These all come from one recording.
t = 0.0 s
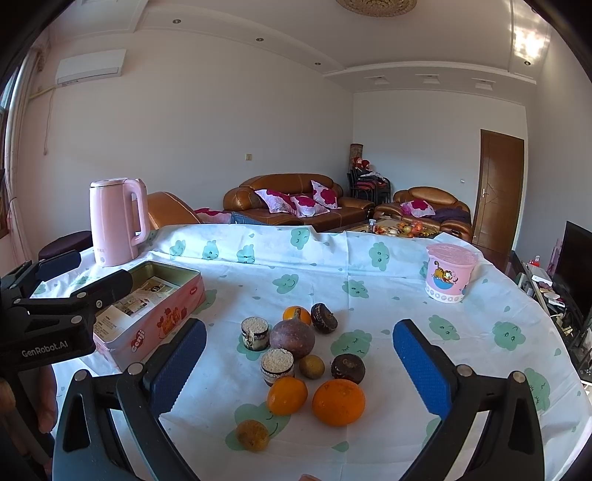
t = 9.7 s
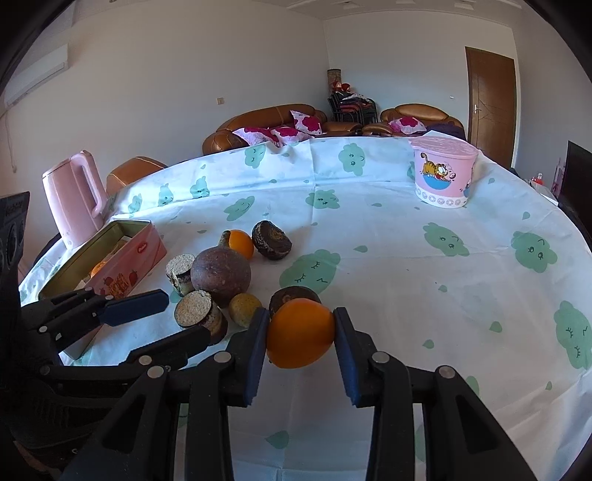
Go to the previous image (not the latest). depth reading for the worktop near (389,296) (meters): 0.37
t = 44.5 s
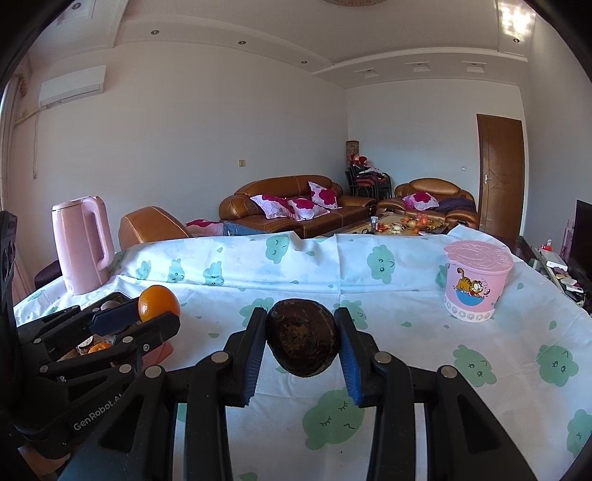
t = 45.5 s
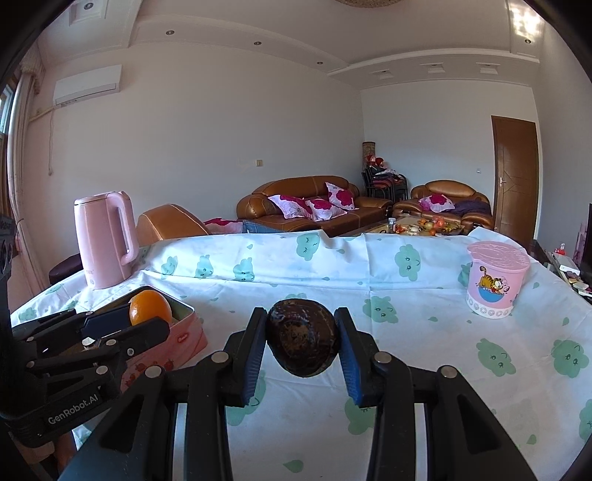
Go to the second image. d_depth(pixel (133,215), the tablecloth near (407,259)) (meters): 0.21
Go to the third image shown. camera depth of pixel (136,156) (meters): 1.70
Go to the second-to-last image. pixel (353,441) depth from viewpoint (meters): 0.12
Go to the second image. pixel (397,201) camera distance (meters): 0.29
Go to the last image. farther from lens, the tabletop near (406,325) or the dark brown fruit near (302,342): tabletop
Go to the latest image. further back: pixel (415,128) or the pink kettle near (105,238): pixel (415,128)
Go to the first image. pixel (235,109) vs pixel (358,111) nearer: pixel (235,109)
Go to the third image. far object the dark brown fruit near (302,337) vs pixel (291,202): pixel (291,202)
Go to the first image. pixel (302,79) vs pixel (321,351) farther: pixel (302,79)
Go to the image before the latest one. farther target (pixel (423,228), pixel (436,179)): pixel (436,179)
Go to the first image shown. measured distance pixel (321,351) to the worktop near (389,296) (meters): 0.18
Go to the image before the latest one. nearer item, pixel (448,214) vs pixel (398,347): pixel (398,347)
